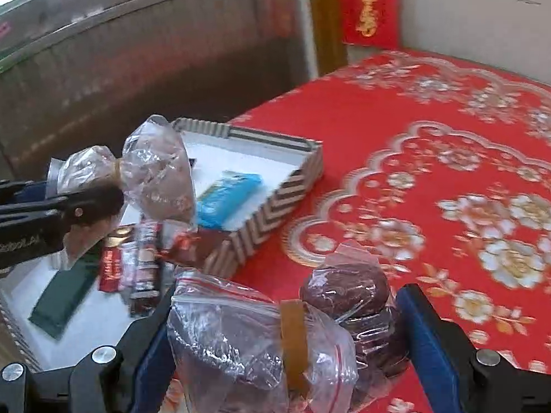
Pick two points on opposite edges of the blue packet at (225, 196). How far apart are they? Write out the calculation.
Real size ≈ 3.4 cm
Endpoints: (212, 185), (238, 208)
Size in pixels = √((238 − 212)² + (208 − 185)²) = 35 px
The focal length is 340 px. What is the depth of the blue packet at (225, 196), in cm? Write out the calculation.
Distance from the camera = focal length × real size / size in pixels = 340 × 3.4 / 35 = 33.0 cm
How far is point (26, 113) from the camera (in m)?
0.433
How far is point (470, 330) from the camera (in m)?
0.204
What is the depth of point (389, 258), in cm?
26.4
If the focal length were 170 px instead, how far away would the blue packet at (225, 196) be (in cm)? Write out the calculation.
Distance from the camera = focal length × real size / size in pixels = 170 × 3.4 / 35 = 16.5 cm
